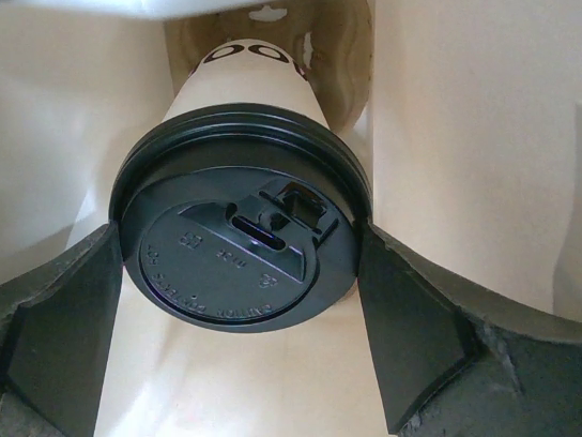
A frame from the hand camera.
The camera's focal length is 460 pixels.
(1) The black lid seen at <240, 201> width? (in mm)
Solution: Something like 75 mm.
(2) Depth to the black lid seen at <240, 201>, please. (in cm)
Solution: 13.1 cm.
